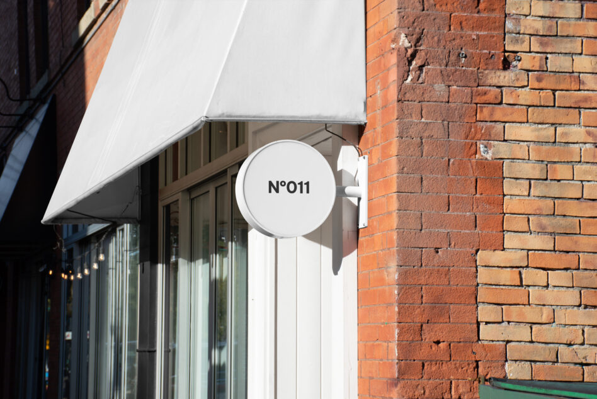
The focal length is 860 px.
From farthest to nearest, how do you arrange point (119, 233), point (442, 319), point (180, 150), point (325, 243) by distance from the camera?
point (119, 233)
point (180, 150)
point (325, 243)
point (442, 319)

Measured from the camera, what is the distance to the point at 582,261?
14.5 feet

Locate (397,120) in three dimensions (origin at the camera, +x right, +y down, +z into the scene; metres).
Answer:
(0.49, -0.40, 4.32)

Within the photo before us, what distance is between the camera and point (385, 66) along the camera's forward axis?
14.6ft

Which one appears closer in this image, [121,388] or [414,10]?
[414,10]

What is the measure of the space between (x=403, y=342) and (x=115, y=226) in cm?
593

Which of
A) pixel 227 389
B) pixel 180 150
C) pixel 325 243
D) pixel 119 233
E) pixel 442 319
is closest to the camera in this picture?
pixel 442 319

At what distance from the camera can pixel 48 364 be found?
12.0 metres

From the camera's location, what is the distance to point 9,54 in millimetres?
15062

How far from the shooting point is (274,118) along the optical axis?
4.44 m

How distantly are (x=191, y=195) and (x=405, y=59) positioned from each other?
377cm

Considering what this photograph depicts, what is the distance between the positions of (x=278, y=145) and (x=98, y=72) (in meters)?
5.76

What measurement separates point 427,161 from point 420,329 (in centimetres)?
84

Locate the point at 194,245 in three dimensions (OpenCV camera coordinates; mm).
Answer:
(-926, 406, 7668)

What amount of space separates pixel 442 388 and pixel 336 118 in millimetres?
1472

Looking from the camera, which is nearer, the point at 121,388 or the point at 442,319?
the point at 442,319

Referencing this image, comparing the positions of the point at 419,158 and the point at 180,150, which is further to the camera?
the point at 180,150

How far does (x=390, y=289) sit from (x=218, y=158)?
3002mm

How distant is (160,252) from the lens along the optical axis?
27.3ft

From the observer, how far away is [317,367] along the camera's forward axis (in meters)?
5.23

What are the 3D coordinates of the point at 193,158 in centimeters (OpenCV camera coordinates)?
(-93, -36, 767)

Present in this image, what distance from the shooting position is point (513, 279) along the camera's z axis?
14.3 feet

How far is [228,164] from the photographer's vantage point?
665 centimetres
